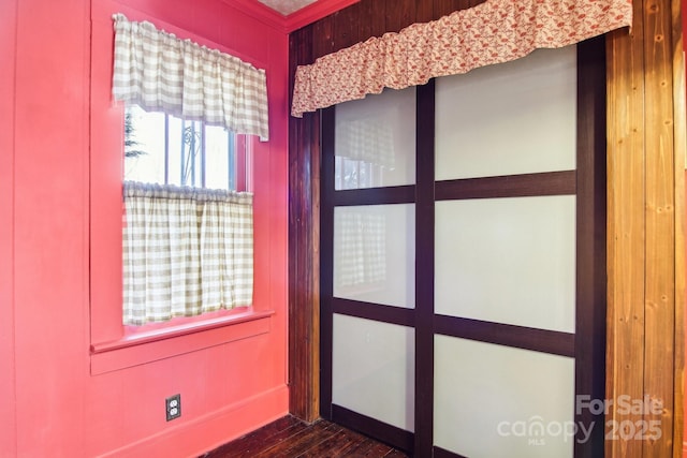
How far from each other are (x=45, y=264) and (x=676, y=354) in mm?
2605

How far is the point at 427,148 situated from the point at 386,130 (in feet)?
1.07

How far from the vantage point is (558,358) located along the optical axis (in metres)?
1.66

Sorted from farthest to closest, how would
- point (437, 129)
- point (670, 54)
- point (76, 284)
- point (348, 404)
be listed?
1. point (348, 404)
2. point (437, 129)
3. point (76, 284)
4. point (670, 54)

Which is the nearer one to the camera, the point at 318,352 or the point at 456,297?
the point at 456,297

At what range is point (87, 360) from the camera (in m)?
1.72

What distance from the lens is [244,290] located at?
91.2 inches

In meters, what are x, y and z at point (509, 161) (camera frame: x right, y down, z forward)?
(0.82, -0.34, 1.79)

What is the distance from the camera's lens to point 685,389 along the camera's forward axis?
5.01 feet

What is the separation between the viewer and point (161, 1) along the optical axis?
195 centimetres

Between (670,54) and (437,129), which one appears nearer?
(670,54)

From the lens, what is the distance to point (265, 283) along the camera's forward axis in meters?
2.50

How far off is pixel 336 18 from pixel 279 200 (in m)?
1.25

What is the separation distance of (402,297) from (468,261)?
0.46m

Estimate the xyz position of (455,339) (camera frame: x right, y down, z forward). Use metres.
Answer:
(0.61, 0.60, 1.95)

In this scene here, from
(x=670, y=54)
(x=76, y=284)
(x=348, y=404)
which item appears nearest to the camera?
(x=670, y=54)

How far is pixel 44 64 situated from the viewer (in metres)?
1.59

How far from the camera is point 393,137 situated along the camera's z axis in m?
2.21

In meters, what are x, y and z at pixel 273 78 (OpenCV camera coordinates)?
(-0.49, -1.05, 2.52)

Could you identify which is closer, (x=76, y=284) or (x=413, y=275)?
(x=76, y=284)

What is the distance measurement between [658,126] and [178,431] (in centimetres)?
270

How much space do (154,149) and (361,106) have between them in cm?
126

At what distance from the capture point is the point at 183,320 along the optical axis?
2.08 metres
